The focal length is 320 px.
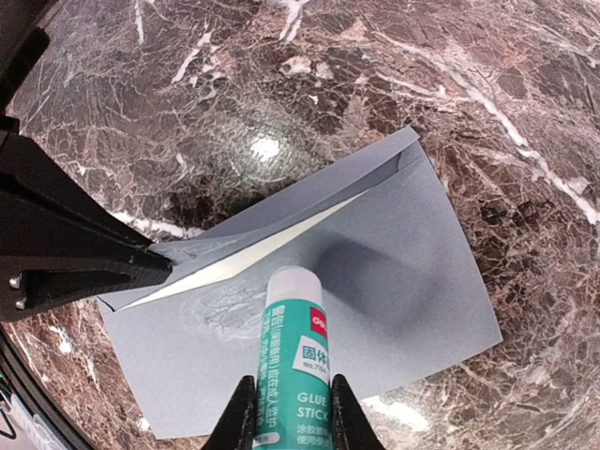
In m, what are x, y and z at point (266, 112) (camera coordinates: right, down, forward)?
(-0.013, -0.058, 0.158)

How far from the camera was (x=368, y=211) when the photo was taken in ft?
0.47

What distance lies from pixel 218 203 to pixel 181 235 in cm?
2.9

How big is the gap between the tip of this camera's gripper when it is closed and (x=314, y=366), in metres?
0.01

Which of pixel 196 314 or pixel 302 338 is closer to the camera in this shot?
pixel 302 338

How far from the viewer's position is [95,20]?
0.681 ft

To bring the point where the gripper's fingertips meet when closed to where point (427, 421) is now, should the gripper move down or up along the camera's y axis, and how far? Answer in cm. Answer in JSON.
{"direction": "down", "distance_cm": 4.7}

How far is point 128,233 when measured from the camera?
10.9 cm

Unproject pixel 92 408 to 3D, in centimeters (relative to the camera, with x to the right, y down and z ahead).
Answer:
(-16.3, 15.0, 19.9)

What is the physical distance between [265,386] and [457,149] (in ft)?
0.41

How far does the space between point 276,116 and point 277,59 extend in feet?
0.11

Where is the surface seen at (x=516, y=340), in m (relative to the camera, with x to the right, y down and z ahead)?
(0.107, 0.055, 0.121)

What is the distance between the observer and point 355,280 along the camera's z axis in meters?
0.14

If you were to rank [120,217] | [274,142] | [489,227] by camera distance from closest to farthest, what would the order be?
[489,227] < [274,142] < [120,217]

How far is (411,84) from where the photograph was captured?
137 millimetres

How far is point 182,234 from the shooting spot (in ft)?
0.56

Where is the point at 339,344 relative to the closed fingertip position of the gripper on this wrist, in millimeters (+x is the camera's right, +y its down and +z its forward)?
(23, 5, 52)

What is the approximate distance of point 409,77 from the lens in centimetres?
13.7

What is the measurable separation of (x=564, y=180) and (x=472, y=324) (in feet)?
0.28

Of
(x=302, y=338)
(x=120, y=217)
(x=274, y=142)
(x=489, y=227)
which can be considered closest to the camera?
(x=302, y=338)

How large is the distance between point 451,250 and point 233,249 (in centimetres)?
10.1

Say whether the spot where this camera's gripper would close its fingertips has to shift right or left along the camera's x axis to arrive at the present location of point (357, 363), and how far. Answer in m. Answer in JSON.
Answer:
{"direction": "right", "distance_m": 0.031}

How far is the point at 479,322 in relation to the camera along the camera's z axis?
0.13 m

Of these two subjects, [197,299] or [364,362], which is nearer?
[364,362]

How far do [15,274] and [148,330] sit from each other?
0.12 metres

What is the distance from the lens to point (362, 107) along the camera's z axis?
5.67 inches

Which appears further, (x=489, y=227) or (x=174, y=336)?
(x=174, y=336)
